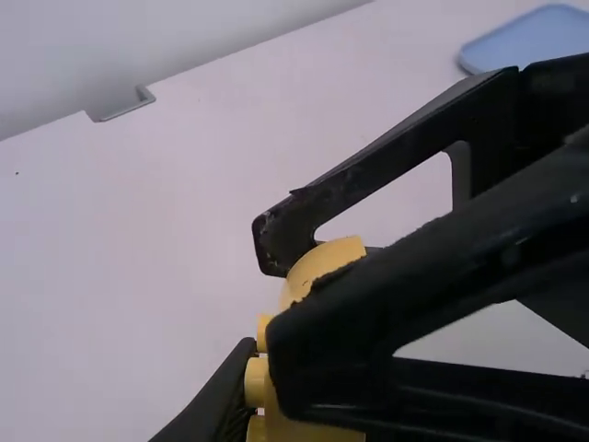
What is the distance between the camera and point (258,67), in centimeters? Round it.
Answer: 42 cm.
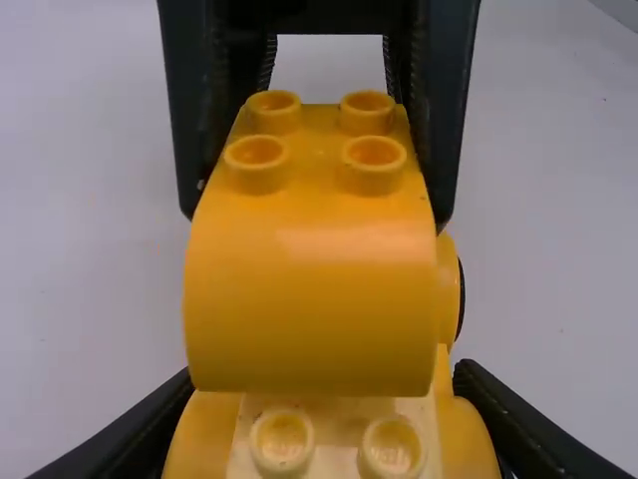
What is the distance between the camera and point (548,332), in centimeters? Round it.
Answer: 12 cm.
